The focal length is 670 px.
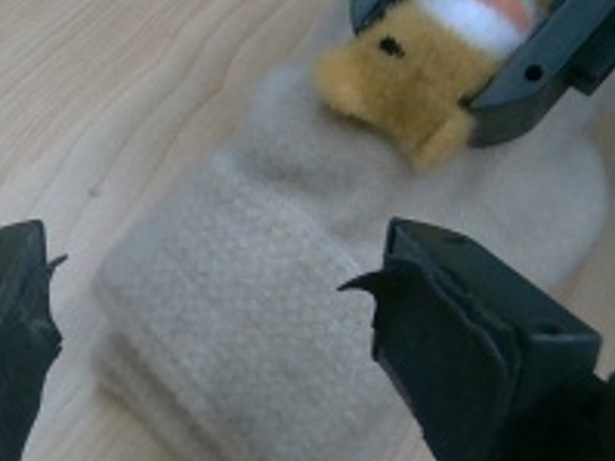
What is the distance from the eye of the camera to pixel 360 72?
14.0cm

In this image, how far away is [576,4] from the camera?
134 mm

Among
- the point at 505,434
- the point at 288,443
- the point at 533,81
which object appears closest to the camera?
the point at 505,434

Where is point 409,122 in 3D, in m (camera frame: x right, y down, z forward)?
(0.019, -0.021, 0.140)

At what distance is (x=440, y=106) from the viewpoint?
0.137 m

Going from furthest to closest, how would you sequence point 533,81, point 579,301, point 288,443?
point 579,301 → point 288,443 → point 533,81

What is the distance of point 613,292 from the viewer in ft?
0.822

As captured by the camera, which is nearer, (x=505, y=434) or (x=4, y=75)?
(x=505, y=434)

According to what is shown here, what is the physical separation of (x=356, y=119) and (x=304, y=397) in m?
0.066

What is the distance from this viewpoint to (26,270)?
0.088 metres

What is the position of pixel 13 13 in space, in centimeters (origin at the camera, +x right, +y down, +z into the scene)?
(-12.2, -9.1, 26.8)

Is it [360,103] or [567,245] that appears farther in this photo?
[567,245]

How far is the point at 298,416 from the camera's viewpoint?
0.529 ft

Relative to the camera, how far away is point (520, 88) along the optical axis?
0.435 feet

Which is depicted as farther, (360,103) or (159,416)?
(159,416)

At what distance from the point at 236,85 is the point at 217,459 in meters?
0.157

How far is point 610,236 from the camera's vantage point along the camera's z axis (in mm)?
267

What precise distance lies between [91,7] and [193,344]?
18.2cm

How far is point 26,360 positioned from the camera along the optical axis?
0.083 metres

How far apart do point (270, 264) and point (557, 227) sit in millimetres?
123

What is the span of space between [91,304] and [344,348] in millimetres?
81

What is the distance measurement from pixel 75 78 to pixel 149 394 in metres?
0.141

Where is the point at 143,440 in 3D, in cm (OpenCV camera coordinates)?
(-4.5, 5.8, 17.6)
